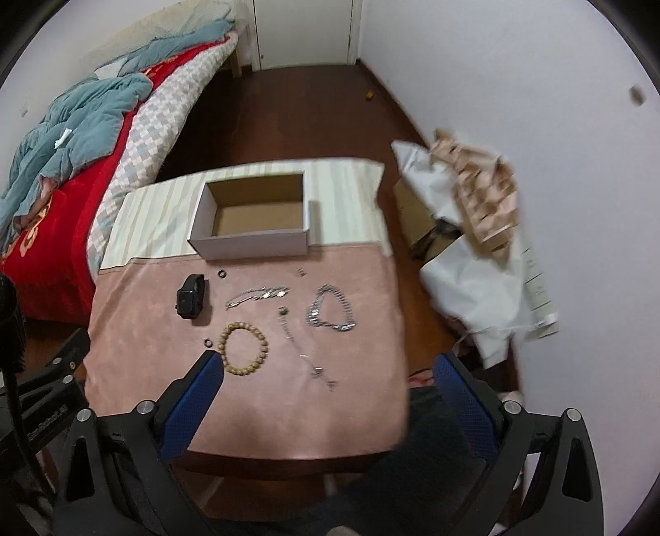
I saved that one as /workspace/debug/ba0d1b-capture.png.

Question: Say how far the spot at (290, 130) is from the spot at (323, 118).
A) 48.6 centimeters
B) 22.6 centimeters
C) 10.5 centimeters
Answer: B)

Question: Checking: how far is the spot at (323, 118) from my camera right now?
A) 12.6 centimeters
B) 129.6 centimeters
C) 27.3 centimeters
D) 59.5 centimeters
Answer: B)

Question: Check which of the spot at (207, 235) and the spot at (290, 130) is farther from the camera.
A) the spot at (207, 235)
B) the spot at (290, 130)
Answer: B)

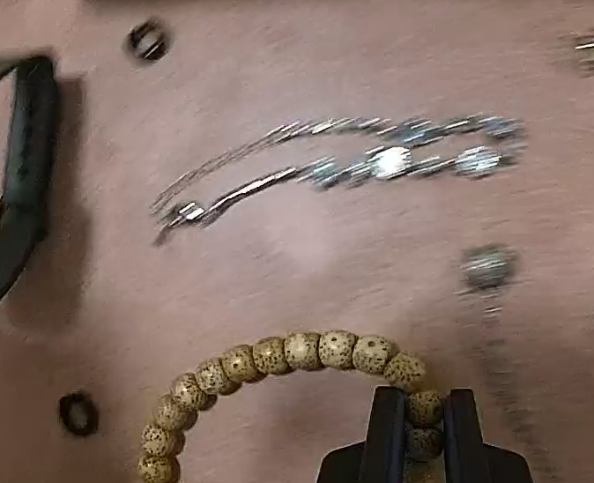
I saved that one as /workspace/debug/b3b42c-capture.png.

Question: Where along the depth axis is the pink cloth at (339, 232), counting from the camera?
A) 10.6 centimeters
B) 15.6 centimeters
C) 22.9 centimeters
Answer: B)

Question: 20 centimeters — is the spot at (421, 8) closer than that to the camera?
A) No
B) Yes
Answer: B)

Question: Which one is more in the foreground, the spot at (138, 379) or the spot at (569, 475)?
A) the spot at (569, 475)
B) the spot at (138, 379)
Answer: A)

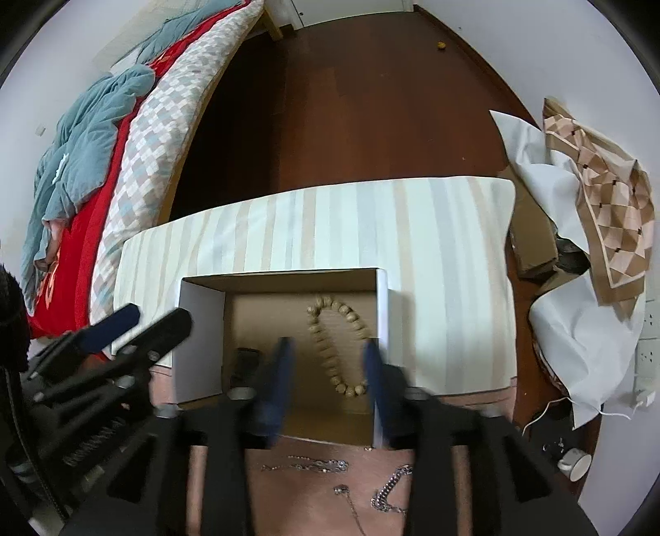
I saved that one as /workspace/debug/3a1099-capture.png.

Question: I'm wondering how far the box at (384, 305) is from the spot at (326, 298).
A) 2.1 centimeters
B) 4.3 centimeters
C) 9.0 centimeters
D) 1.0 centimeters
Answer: C)

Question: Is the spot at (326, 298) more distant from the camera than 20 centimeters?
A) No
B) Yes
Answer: B)

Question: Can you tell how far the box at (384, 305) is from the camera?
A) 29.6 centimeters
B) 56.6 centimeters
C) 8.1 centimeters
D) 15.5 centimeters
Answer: D)

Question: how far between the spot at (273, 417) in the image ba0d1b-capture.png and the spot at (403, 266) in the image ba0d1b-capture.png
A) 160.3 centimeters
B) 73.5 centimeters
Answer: B)

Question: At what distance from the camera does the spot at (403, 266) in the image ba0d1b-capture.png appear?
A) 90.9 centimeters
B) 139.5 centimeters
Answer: A)

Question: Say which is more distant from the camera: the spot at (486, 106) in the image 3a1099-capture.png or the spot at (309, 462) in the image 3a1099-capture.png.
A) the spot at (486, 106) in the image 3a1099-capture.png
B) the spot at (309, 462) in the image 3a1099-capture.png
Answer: A)

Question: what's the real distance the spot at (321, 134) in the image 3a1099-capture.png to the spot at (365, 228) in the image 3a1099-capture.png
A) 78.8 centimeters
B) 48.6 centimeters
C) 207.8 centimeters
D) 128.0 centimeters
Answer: A)

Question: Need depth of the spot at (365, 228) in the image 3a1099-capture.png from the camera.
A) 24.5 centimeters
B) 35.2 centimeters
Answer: A)

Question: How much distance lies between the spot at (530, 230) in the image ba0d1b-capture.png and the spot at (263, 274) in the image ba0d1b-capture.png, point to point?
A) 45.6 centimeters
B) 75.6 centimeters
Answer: B)

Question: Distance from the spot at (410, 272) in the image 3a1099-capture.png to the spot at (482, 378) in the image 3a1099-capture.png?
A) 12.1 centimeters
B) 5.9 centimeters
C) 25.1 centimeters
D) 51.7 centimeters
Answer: A)

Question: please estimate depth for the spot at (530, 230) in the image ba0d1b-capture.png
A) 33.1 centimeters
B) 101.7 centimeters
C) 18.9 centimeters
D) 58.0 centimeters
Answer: D)

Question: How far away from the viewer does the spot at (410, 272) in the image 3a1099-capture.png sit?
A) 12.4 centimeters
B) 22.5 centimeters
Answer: B)

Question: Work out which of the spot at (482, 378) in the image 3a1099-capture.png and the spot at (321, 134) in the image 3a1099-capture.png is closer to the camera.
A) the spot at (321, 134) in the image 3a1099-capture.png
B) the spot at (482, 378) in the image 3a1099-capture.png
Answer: B)

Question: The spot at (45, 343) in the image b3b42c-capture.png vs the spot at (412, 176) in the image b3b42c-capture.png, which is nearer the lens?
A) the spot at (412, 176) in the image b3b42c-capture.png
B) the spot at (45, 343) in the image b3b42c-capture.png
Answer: A)

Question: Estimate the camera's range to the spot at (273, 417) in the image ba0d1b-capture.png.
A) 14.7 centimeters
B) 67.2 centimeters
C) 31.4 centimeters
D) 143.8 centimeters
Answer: C)

